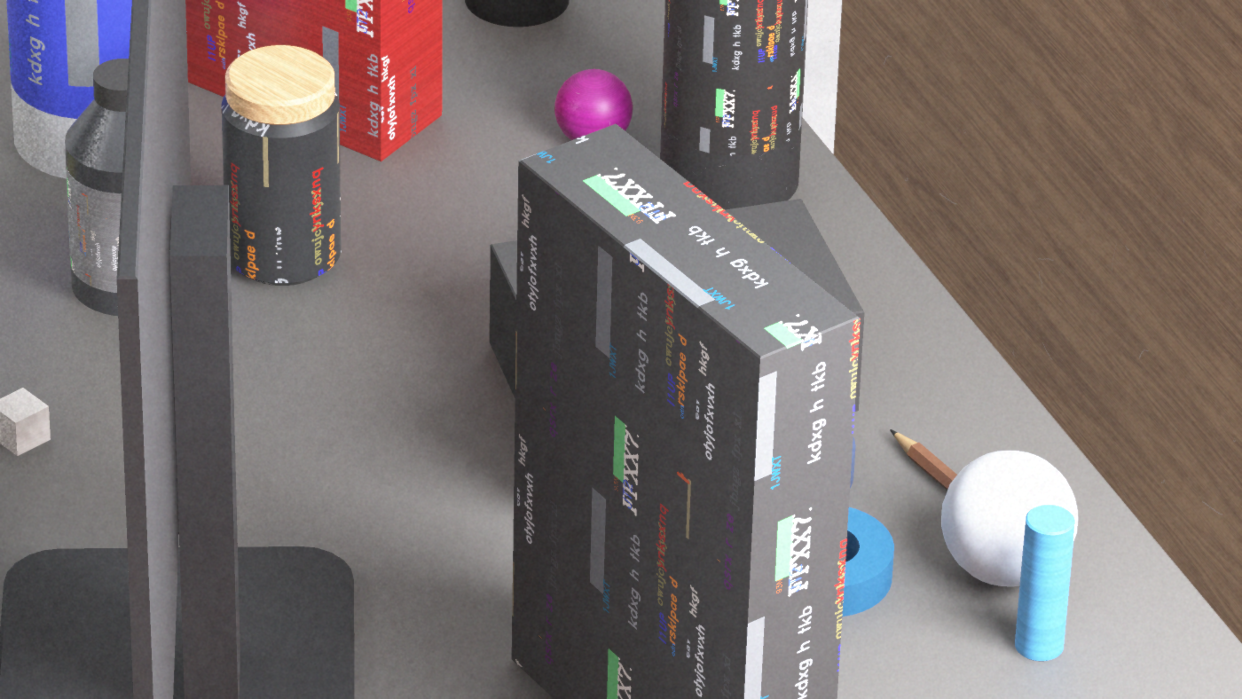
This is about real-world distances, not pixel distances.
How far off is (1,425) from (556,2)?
19.46 inches

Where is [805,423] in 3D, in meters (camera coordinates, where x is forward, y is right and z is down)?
(2.325, 0.080, 0.032)

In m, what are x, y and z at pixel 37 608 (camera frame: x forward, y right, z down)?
(2.582, -0.281, 0.125)

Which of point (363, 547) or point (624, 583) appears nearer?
point (624, 583)

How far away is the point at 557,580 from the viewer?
8.226 feet

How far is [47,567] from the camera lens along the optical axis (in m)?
2.609

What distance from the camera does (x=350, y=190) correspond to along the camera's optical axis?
9.495ft

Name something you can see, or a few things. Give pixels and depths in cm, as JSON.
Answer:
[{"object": "ball", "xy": [999, 512], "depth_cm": 258.7}]

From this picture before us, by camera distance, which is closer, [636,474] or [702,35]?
[636,474]

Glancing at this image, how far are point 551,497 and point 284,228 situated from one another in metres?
0.364

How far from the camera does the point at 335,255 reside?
2.825 m

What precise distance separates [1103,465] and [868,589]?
635 millimetres

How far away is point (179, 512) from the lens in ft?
8.004

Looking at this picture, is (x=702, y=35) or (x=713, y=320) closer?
(x=713, y=320)

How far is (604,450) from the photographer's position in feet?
7.962

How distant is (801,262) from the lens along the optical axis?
2739 mm

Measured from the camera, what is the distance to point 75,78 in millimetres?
2857

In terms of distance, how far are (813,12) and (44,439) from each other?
172.0 centimetres
